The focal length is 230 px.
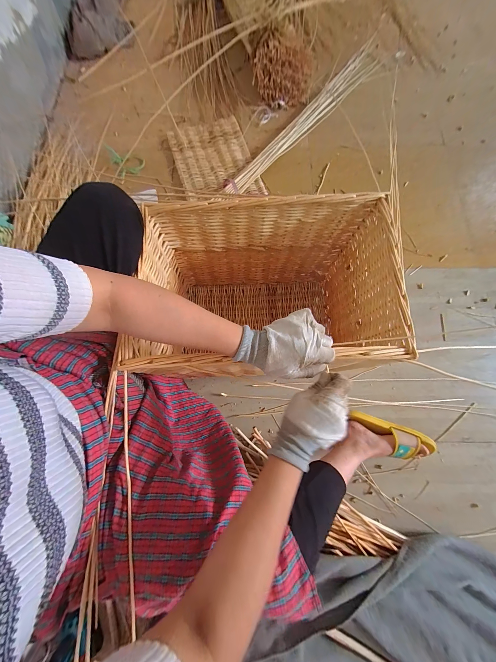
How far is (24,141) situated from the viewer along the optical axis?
2.920 feet

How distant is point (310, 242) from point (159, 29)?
1.593m

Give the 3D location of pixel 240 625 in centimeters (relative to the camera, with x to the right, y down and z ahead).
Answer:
(-0.8, 29.5, 22.7)

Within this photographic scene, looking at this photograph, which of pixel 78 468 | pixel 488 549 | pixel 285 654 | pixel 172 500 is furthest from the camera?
pixel 488 549

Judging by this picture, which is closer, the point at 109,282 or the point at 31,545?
the point at 31,545

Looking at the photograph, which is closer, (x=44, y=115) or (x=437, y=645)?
(x=437, y=645)

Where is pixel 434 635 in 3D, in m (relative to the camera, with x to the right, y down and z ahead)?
(0.434, 0.706, 0.525)

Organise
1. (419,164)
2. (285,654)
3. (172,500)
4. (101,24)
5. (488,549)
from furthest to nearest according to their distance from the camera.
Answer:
(101,24) > (419,164) > (488,549) > (285,654) > (172,500)

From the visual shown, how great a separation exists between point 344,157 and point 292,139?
0.790 feet

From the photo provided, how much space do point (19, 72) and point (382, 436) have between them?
186.4 cm

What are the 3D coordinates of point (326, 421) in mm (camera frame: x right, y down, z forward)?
(110, 126, 316)

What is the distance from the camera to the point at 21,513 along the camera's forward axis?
0.629 feet

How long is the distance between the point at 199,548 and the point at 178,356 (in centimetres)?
28.7

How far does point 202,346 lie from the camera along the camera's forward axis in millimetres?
345

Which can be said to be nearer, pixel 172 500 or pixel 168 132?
pixel 172 500

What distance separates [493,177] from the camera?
36.18 inches

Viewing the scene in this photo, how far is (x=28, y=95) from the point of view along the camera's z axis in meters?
0.921

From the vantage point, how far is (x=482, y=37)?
123.4cm

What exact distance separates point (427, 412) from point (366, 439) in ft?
0.853

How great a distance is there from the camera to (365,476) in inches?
26.89

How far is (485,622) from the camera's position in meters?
0.543

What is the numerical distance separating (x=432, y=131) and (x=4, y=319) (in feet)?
4.968

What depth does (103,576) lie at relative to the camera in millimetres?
325
